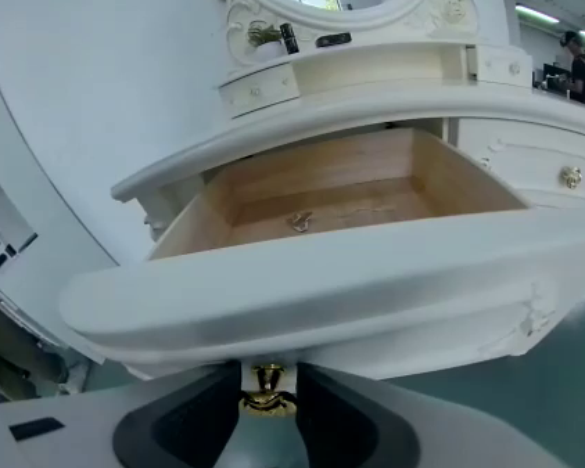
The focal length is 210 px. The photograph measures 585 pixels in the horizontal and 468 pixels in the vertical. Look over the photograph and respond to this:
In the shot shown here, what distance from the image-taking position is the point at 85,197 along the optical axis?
2.491ft

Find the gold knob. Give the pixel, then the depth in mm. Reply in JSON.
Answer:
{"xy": [266, 387], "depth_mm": 92}

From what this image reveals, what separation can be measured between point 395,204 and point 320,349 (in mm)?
212

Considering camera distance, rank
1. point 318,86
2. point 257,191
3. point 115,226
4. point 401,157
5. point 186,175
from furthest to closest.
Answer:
1. point 115,226
2. point 318,86
3. point 257,191
4. point 401,157
5. point 186,175

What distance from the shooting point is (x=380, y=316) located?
82 millimetres

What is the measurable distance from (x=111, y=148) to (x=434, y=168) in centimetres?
98.9

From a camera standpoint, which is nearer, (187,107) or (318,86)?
(318,86)

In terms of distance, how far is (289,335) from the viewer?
0.09 metres

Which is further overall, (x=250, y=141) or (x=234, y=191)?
(x=234, y=191)

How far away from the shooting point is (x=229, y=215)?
1.054 ft

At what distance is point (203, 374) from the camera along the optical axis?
0.240ft

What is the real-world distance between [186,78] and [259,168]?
481mm

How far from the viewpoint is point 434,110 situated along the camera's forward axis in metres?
0.19

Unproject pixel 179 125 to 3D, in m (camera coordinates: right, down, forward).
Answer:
(-0.357, -0.365, 0.592)

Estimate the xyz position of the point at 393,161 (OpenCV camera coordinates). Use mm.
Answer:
(144, -106, 285)

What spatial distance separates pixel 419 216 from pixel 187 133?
27.20 inches

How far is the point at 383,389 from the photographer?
66 millimetres

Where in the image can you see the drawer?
(381, 281)

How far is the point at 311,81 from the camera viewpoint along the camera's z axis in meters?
0.42
